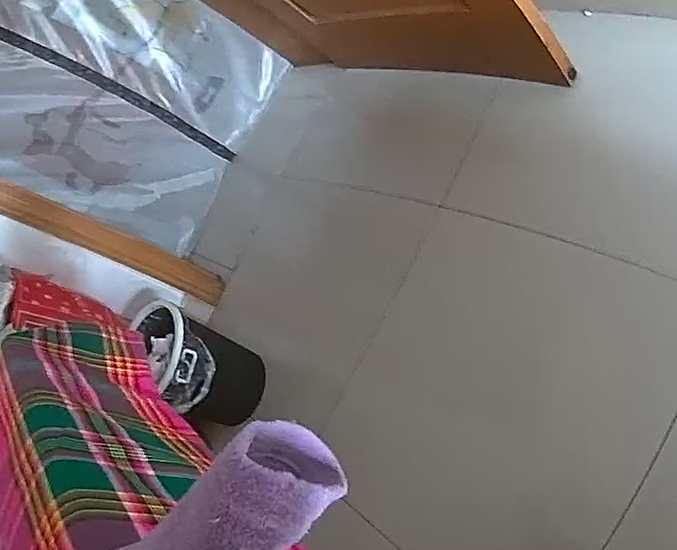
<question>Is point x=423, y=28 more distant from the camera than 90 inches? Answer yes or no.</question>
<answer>no</answer>
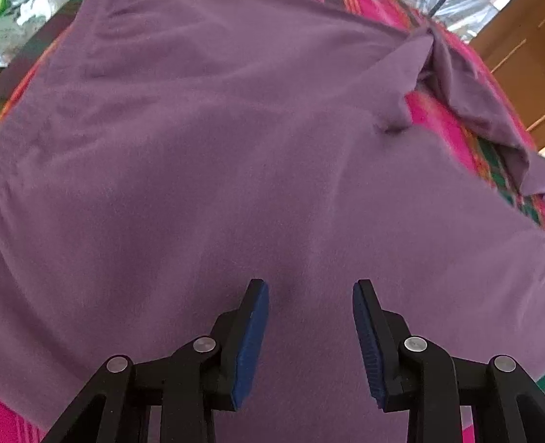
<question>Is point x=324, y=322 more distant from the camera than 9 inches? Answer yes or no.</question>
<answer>no</answer>
